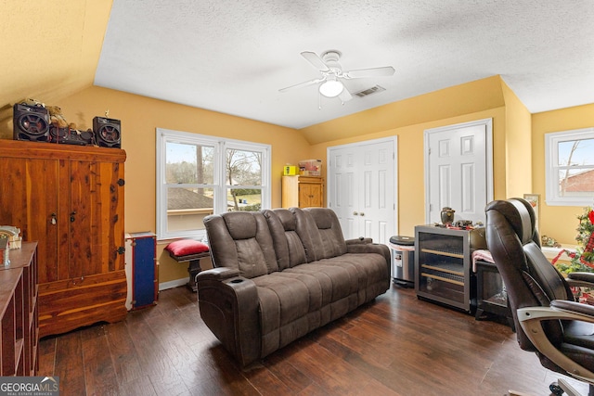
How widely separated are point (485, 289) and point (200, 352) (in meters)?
2.88

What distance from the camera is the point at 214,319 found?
2199 mm

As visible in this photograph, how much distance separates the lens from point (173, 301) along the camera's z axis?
129 inches

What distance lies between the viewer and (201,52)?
2.48 m

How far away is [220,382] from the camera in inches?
72.1

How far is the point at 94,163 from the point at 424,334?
3624 mm

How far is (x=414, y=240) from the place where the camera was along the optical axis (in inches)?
142

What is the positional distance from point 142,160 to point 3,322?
112 inches

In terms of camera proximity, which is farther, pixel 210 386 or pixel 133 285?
pixel 133 285

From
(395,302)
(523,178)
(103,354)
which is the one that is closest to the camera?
(103,354)

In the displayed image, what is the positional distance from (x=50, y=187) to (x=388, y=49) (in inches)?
134

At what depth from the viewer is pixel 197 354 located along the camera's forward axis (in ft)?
7.06

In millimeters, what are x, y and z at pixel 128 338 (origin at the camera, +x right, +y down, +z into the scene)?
(-1537, 1287, 2383)

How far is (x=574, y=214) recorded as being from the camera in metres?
4.07

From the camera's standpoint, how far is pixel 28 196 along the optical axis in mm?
2328

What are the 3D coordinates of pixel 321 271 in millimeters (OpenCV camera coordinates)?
(250, 745, 2654)

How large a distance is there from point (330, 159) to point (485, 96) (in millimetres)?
2748

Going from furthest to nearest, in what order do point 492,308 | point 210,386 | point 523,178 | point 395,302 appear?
point 523,178 > point 395,302 > point 492,308 > point 210,386

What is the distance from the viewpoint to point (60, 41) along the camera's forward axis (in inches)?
76.9

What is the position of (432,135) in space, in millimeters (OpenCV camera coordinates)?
(2031, -935, 3930)

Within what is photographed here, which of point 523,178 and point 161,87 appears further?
point 523,178

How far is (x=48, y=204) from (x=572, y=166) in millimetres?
6878

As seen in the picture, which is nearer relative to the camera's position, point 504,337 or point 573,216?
point 504,337
